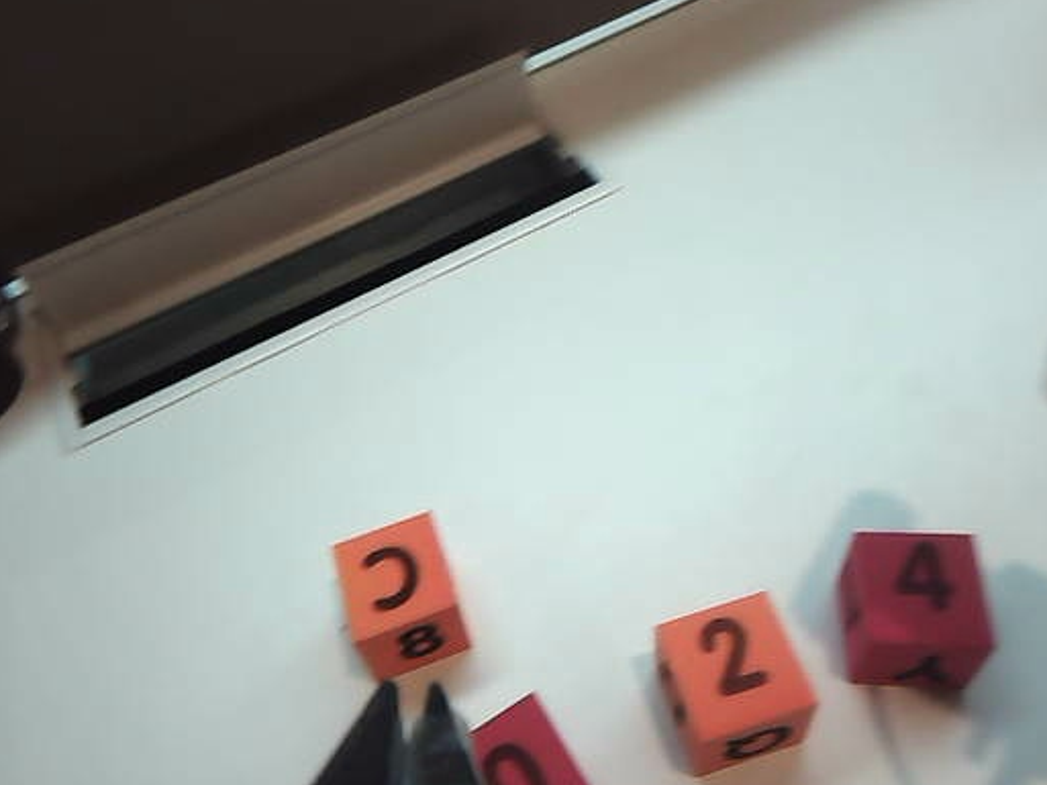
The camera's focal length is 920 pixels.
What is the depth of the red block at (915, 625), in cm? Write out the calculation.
Real span: about 6.6 cm
Edge pixels: (915, 533), (915, 684)
Span in pixels = 684 - 533 = 151 px
Distance from the camera = focal length * real span / span in pixels = 920 * 6.6 / 151 = 40.2 cm
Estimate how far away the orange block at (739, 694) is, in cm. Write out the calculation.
Real span: about 6.3 cm
Edge pixels: (711, 609), (759, 754)
Span in pixels = sqrt((759 - 711)^2 + (754 - 609)^2) = 153 px
Distance from the camera = focal length * real span / span in pixels = 920 * 6.3 / 153 = 37.9 cm
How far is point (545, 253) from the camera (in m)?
0.617
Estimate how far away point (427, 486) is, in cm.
51.7
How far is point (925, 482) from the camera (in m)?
0.477
